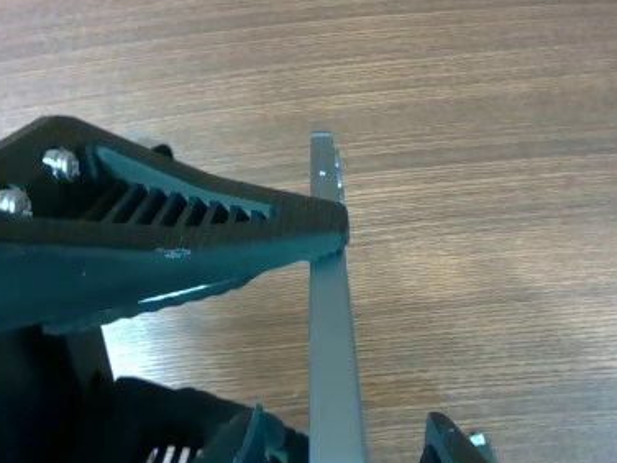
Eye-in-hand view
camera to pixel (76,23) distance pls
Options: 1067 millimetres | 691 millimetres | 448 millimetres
448 millimetres

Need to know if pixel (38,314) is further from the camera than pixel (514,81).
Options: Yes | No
No

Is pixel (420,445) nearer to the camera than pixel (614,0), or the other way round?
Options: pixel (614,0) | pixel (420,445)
pixel (420,445)

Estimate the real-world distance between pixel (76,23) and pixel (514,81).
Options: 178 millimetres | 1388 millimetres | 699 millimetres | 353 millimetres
353 millimetres

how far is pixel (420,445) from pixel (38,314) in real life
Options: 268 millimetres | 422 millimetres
268 millimetres

